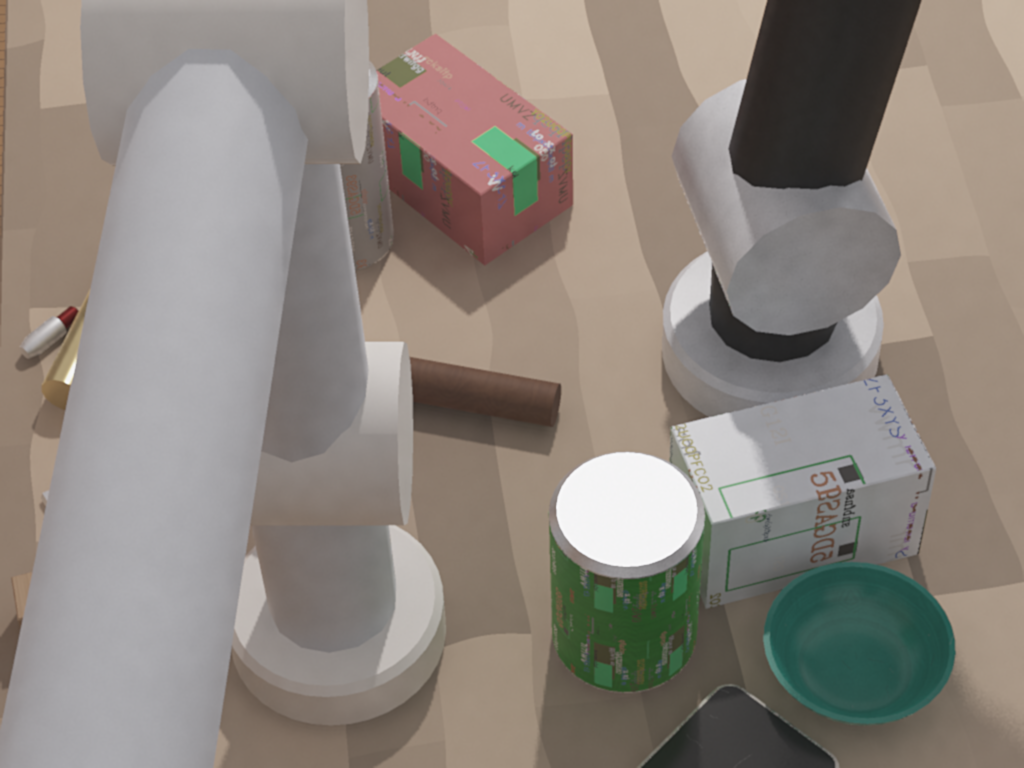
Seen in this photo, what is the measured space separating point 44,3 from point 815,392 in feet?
2.04

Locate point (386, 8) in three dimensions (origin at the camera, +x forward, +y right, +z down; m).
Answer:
(1.428, -0.082, -0.246)

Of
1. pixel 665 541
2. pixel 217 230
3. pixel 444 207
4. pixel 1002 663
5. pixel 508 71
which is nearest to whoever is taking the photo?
pixel 217 230

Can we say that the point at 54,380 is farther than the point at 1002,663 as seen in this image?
Yes

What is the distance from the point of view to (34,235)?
130.7 cm

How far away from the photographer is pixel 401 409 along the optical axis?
96.6 centimetres

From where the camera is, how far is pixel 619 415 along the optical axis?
1.21 meters

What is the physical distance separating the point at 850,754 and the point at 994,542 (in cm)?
15.3

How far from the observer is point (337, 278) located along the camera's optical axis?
2.863ft

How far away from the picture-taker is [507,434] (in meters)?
1.20

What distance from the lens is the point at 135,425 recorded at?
0.67 metres

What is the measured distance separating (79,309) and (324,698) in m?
0.33

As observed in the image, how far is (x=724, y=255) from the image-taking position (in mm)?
1101

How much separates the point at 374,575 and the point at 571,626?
0.331 ft

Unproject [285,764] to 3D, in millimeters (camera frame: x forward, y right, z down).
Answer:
(1073, -112, 188)

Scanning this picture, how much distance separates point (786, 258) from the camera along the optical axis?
1093 mm

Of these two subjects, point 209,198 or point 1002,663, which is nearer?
point 209,198

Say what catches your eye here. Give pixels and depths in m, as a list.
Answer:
- can (625, 570): 1.009 m
